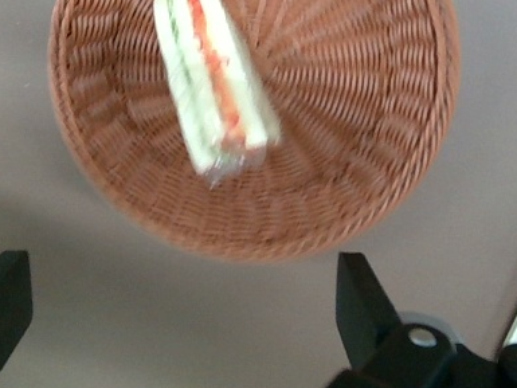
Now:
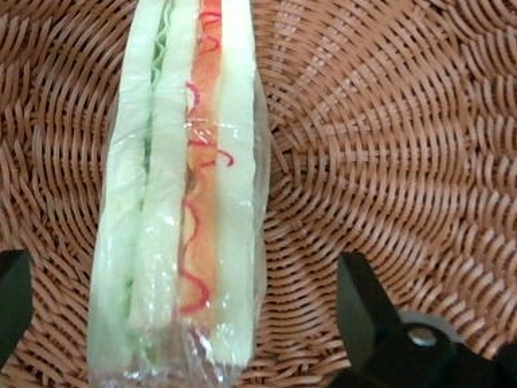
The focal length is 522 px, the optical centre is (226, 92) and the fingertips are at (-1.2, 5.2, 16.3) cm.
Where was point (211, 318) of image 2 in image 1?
[242, 128]
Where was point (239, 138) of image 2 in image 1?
[228, 50]
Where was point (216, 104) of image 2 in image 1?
[211, 38]
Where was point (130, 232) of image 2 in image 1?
[193, 110]
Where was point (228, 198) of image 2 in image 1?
[232, 78]
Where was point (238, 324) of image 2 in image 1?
[255, 126]
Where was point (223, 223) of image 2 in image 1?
[234, 89]
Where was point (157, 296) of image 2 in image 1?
[215, 129]
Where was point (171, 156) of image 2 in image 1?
[198, 71]
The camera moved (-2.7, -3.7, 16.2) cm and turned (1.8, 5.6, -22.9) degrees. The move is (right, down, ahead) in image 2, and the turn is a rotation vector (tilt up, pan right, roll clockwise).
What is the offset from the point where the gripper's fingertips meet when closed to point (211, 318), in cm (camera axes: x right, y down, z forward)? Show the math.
Match in image 1: (242, 128)
Lens distortion: small
With the camera's turn undone = (242, 128) rotated by (-1.8, -5.6, 22.9) degrees = (174, 138)
Parallax in y = 138 - 318 = -180 px
Pixels from centre = 138 - 92 = 46 px
Depth = (focal length · move down - pixels from centre · move ahead) / parallax = (522 · (-3.7) - 46 · 16.2) / (-180) = (-1931.4 - 745.2) / (-180) = -2676.6 / (-180) = 14.9 cm
Right of the camera = (x - centre x) · depth / focal length = (211 - 226) · 14.9 / 522 = -0.4 cm
Down from the camera = (y - centre y) · depth / focal length = (318 - 92) · 14.9 / 522 = 6.5 cm
From the fingertips = (right, down, depth) - fingertips = (-0.4, 6.5, 14.9) - (-1.2, 5.2, 16.3) = (0.8, 1.3, -1.4) cm
Between the fingers? yes
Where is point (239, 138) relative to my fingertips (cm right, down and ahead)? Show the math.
Match in image 1: (228, 50)
Lens distortion: small
With the camera's turn undone = (228, 50) rotated by (-1.8, -5.6, 22.9) degrees = (191, 60)
Parallax in y = 60 - 138 = -78 px
Pixels from centre = 60 - 92 = -32 px
Depth = (focal length · move down - pixels from centre · move ahead) / parallax = (522 · (-3.7) - (-32) · 16.2) / (-78) = (-1931.4 - (-518.4)) / (-78) = -1413 / (-78) = 18.1 cm
Right of the camera = (x - centre x) · depth / focal length = (239 - 226) · 18.1 / 522 = 0.5 cm
Down from the camera = (y - centre y) · depth / focal length = (138 - 92) · 18.1 / 522 = 1.6 cm
From the fingertips = (right, down, depth) - fingertips = (0.5, 1.6, 18.1) - (-1.2, 5.2, 16.3) = (1.7, -3.6, 1.8) cm
Between the fingers? no
